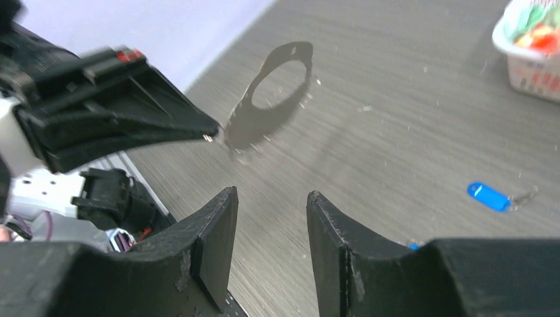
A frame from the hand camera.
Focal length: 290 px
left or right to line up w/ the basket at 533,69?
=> right
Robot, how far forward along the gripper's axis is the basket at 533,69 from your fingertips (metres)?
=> 0.233m
